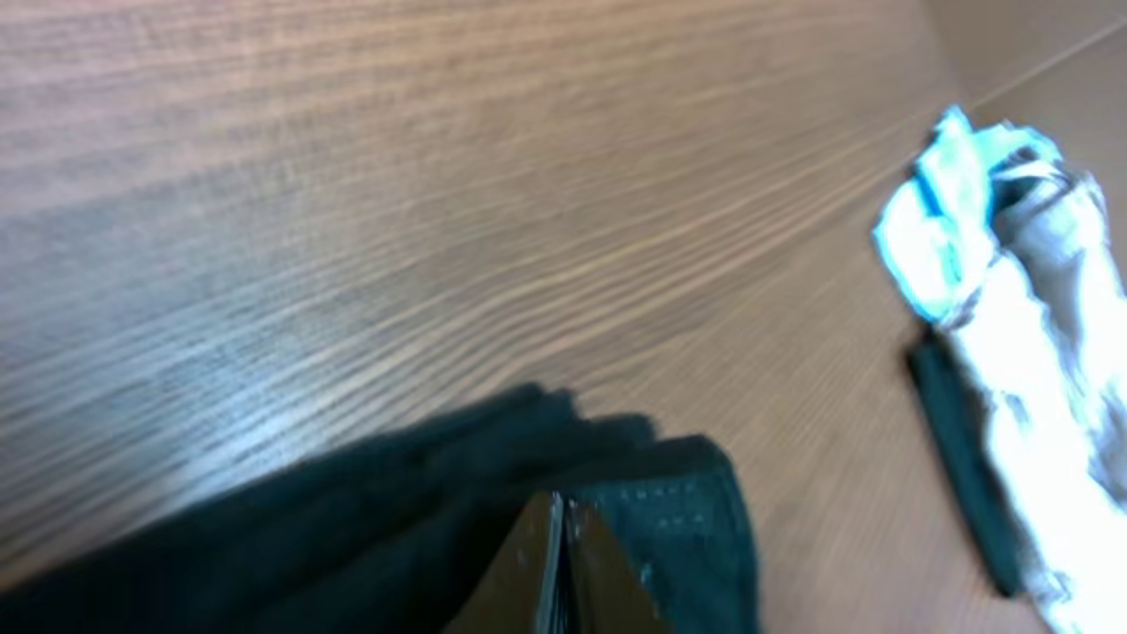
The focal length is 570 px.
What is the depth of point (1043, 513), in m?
0.354
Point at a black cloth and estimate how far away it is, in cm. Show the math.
Location: (953, 420)
Endpoints: (925, 338), (1015, 593)
Apparent size = √((1015 - 925)² + (593 - 338)²) = 270 px
Actual size ≈ 15.7 cm
Depth = focal length · actual size / apparent size = 570 · 15.7 / 270 = 33.1 cm
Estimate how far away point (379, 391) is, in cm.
14.6
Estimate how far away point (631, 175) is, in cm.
22.9
